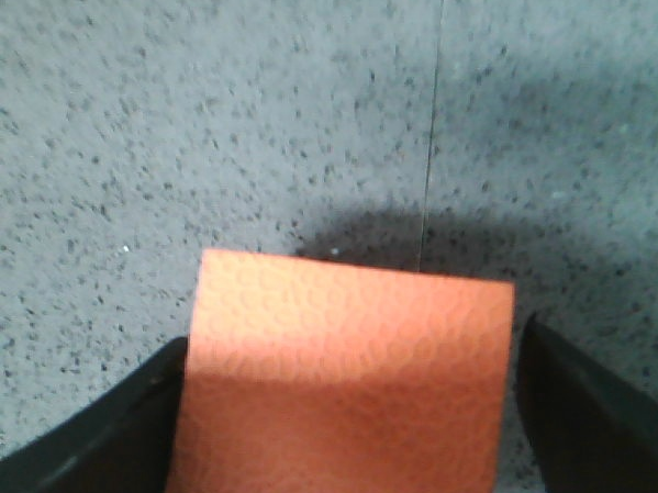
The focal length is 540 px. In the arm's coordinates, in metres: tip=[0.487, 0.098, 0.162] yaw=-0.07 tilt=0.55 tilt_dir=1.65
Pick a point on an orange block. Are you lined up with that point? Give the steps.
Orange block: pixel (341, 380)
Spot straight below the gripper: (362, 370)
Error right in the picture: about -0.002 m
Error up in the picture: about 0.000 m
Picture right, in the arm's axes = (cos(yaw), sin(yaw)) = (cos(-0.07), sin(-0.07)) = (0.998, -0.070)
Picture up, in the arm's axes = (-sin(yaw), cos(yaw)) = (0.070, 0.998)
Move = error right * picture right + error up * picture up = -0.002 * (0.998, -0.070) + 0.000 * (0.070, 0.998) = (-0.002, 0.000) m
Target = tip + move = (0.487, 0.098) + (-0.002, 0.000) = (0.485, 0.098) m
Distance to move = sqrt((-0.002)^2 + 0.000^2) = 0.002 m
Lined up (within 0.02 m)? 0.002 < 0.02, so yes
